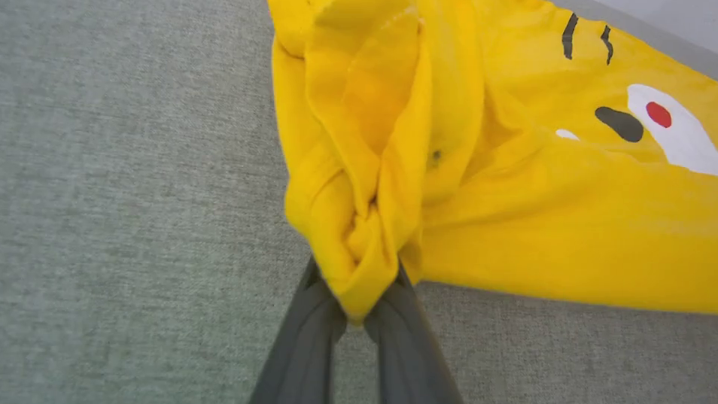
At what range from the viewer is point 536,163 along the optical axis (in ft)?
0.46

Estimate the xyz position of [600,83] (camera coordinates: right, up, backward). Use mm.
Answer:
(156, 77, -229)

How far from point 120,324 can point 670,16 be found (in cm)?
73.9

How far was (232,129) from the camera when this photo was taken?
0.15 metres

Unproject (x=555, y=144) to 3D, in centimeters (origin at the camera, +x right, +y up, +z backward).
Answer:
(8.0, 2.3, -14.7)

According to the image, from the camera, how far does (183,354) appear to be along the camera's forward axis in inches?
4.68

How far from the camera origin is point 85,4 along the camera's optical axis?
0.15m

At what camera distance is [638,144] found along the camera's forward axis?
207mm

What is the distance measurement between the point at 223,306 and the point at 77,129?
0.280 feet

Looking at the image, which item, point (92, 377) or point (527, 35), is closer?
point (92, 377)

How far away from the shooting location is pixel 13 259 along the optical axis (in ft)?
0.37

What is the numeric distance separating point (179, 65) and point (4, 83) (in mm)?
61

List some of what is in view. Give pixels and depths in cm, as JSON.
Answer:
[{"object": "garment", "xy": [567, 215], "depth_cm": 14.2}]

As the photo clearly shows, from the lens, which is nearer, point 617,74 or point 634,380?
point 634,380

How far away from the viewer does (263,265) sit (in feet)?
0.44

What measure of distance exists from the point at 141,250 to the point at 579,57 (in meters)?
0.26

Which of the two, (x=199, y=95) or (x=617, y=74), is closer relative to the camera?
(x=199, y=95)

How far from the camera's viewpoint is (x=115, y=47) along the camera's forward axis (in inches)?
5.97
